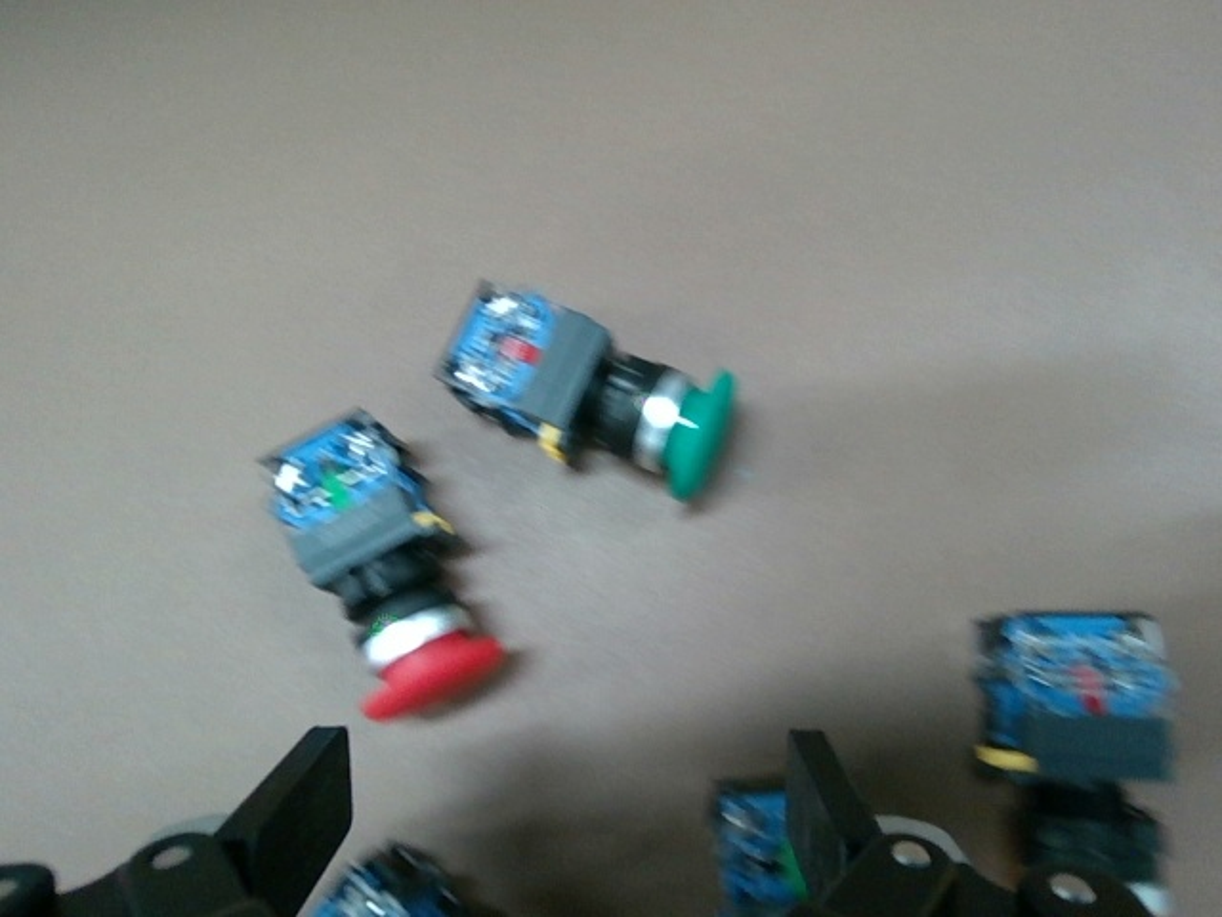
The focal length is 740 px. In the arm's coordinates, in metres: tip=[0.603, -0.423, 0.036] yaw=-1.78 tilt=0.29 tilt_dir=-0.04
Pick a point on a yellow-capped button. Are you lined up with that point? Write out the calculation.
Yellow-capped button: pixel (1070, 709)
Where the gripper would land: (590, 718)
Offset right in the picture ~ 0.118 m
Offset up in the picture ~ 0.004 m
Picture right, in the arm's axes = (cos(yaw), sin(yaw)) = (cos(-1.78), sin(-1.78)) = (-0.208, -0.978)
Picture up, in the arm's axes = (-sin(yaw), cos(yaw)) = (0.978, -0.208)
Move = offset right * picture right + offset up * picture up = 0.118 * (-0.208, -0.978) + 0.004 * (0.978, -0.208) = (-0.021, -0.116) m
Target = tip + move = (0.603, -0.423) + (-0.021, -0.116) = (0.582, -0.539) m
Length of the move = sqrt((-0.021)**2 + (-0.116)**2) = 0.118 m
Lined up (within 0.02 m)? 0.118 >= 0.02, so no
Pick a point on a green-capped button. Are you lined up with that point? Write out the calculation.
Green-capped button: pixel (590, 394)
Where the gripper would land: (590, 718)
Offset right in the picture ~ 0.004 m
Offset up in the picture ~ 0.088 m
Picture right, in the arm's axes = (cos(yaw), sin(yaw)) = (cos(-1.78), sin(-1.78)) = (-0.208, -0.978)
Picture up, in the arm's axes = (-sin(yaw), cos(yaw)) = (0.978, -0.208)
Move = offset right * picture right + offset up * picture up = 0.004 * (-0.208, -0.978) + 0.088 * (0.978, -0.208) = (0.085, -0.022) m
Target = tip + move = (0.603, -0.423) + (0.085, -0.022) = (0.688, -0.445) m
Length of the move = sqrt(0.085**2 + (-0.022)**2) = 0.088 m
Lined up (within 0.02 m)? 0.088 >= 0.02, so no
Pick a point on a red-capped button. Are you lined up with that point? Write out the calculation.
Red-capped button: pixel (382, 553)
Where the gripper would land: (590, 718)
Offset right in the picture ~ -0.051 m
Offset up in the picture ~ 0.045 m
Picture right, in the arm's axes = (cos(yaw), sin(yaw)) = (cos(-1.78), sin(-1.78)) = (-0.208, -0.978)
Picture up, in the arm's axes = (-sin(yaw), cos(yaw)) = (0.978, -0.208)
Move = offset right * picture right + offset up * picture up = -0.051 * (-0.208, -0.978) + 0.045 * (0.978, -0.208) = (0.055, 0.041) m
Target = tip + move = (0.603, -0.423) + (0.055, 0.041) = (0.658, -0.382) m
Length of the move = sqrt(0.055**2 + 0.041**2) = 0.069 m
Lined up (within 0.02 m)? 0.069 >= 0.02, so no
